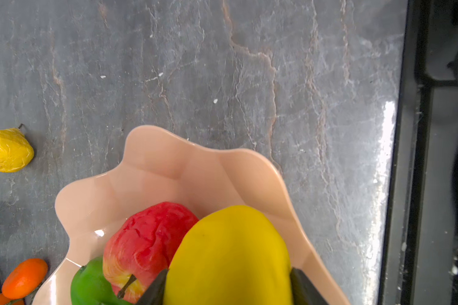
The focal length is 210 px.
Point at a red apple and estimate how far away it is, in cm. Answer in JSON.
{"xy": [147, 241], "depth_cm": 14.3}
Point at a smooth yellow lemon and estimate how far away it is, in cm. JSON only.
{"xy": [228, 261], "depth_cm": 7.7}
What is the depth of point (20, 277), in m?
0.246
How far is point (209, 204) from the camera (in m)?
0.187
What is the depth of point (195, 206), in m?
0.194
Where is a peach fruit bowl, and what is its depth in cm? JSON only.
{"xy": [163, 165], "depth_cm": 17.7}
